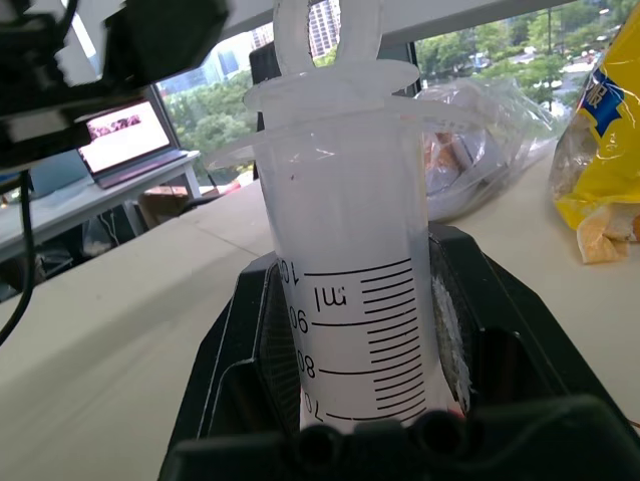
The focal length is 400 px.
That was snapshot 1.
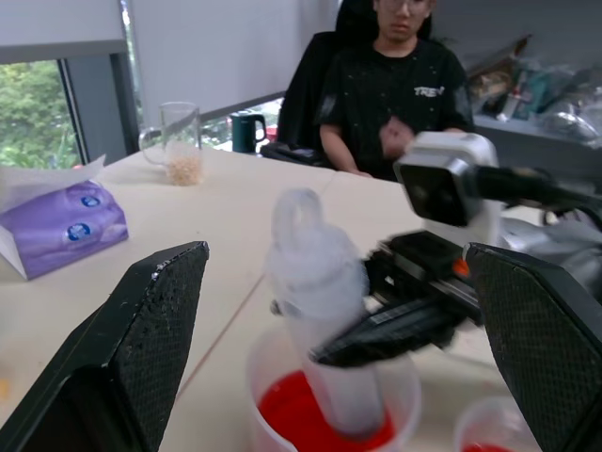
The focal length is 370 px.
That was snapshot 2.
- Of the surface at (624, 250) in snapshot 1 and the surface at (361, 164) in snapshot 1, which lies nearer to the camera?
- The surface at (361, 164) in snapshot 1
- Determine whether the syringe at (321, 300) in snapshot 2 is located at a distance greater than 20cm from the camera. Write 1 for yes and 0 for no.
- 0
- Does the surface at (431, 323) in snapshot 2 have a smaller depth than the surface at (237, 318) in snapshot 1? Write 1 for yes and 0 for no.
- 0
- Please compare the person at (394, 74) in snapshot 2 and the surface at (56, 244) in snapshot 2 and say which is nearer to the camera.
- The surface at (56, 244) in snapshot 2
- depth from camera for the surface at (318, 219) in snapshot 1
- 7.6cm
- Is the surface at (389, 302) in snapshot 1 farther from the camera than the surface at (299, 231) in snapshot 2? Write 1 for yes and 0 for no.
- 0
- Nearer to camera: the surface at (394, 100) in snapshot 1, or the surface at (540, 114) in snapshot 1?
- The surface at (394, 100) in snapshot 1
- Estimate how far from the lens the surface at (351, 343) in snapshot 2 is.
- 15.7cm
